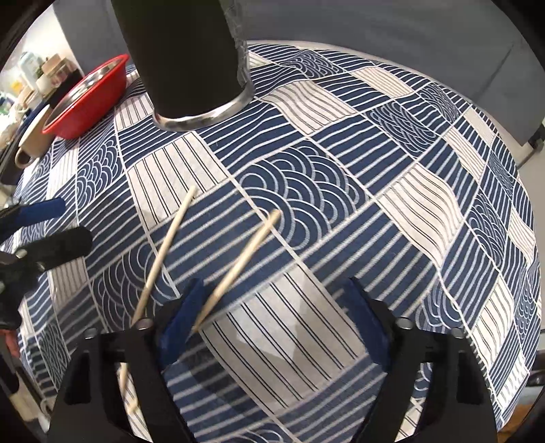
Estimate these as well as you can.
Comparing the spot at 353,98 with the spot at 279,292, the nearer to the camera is the spot at 279,292.
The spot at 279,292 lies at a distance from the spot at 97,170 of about 0.222m.
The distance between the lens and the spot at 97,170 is 0.164m.
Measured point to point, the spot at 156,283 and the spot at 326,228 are 0.120m apart.
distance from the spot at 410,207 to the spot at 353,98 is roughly 0.139m
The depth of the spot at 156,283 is 0.122m.
